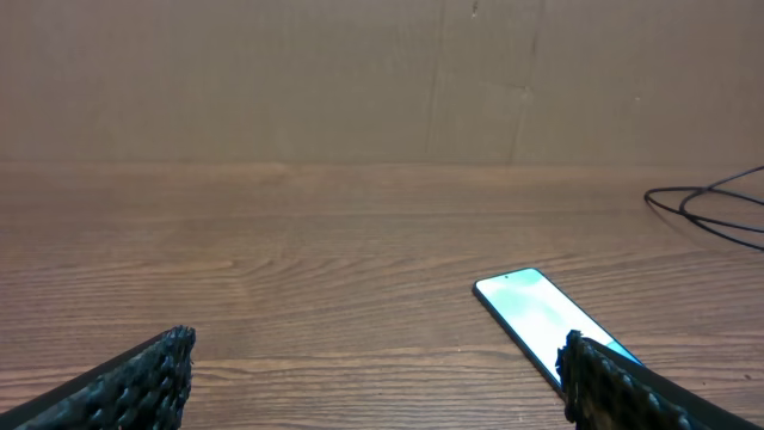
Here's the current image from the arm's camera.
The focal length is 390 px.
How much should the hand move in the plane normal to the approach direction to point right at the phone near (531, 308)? Move 131 millimeters to the right and 151 millimeters down.
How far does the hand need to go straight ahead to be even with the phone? The phone is 200 millimeters ahead.
